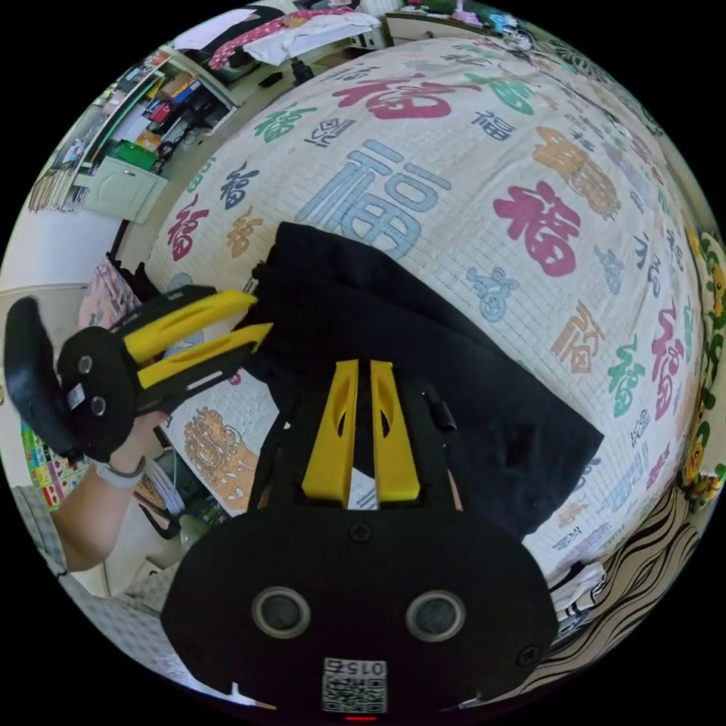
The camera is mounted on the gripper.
Distance of the spot at [247, 254] from the lens? Approximately 25.8cm.
What depth would a depth sensor at the camera report for the spot at [227, 455]? Approximately 32.8cm.
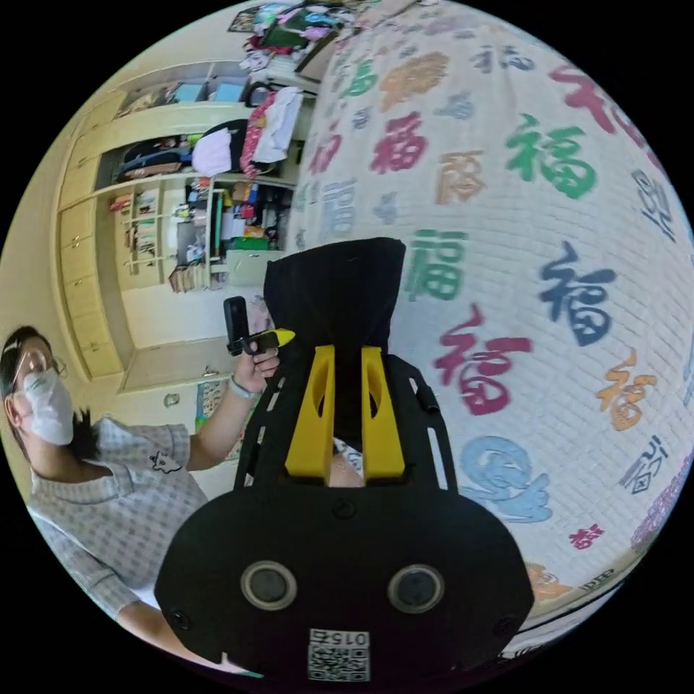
Distance of the spot at [196, 395] from the lens? Approximately 212.7cm.
What depth would a depth sensor at the camera report for the spot at [301, 191]? Approximately 56.7cm.
